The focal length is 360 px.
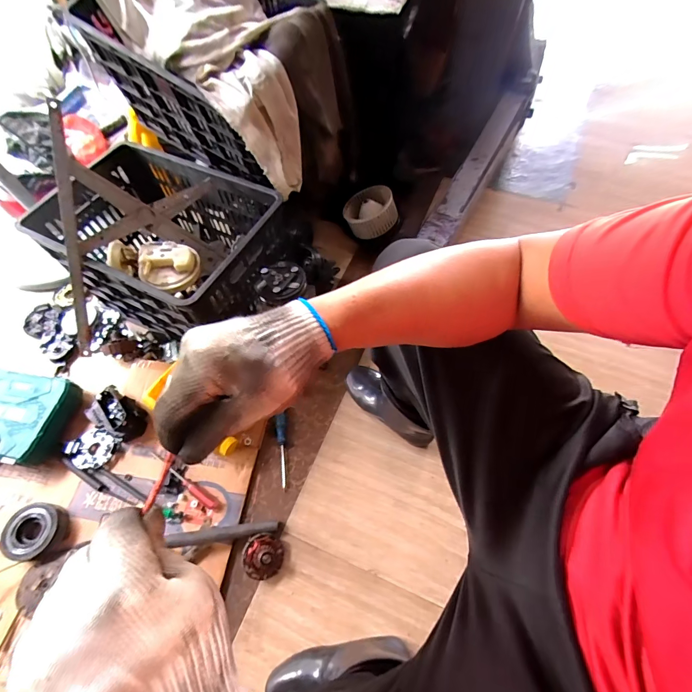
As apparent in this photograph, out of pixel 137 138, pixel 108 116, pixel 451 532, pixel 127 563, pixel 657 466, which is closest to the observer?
pixel 127 563

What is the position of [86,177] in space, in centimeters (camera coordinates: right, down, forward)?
(-49.9, -32.2, 70.5)

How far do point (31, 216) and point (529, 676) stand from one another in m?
1.141

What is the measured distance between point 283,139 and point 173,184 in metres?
0.363

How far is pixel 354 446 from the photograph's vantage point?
0.809m

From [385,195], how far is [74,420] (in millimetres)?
993

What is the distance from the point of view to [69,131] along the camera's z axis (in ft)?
3.718

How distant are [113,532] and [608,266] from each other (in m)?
0.364

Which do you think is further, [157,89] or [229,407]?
[157,89]

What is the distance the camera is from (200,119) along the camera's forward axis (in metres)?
0.833

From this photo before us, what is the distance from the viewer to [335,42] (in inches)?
31.55

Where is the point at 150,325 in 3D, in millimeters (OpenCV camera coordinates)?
(-513, -52, 949)

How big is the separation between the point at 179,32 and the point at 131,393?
776mm

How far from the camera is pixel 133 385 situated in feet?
2.918

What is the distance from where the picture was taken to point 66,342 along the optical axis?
0.932 metres

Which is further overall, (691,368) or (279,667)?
(279,667)

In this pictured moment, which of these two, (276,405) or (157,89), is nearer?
(276,405)

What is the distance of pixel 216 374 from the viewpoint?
22.6 centimetres

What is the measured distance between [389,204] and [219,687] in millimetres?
1041

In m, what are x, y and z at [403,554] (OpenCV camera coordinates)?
(0.116, 0.419, 0.703)

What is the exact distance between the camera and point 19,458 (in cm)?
75.0

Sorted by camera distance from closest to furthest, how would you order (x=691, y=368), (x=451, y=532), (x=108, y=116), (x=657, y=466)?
(x=691, y=368)
(x=657, y=466)
(x=451, y=532)
(x=108, y=116)

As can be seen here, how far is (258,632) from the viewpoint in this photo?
2.107ft
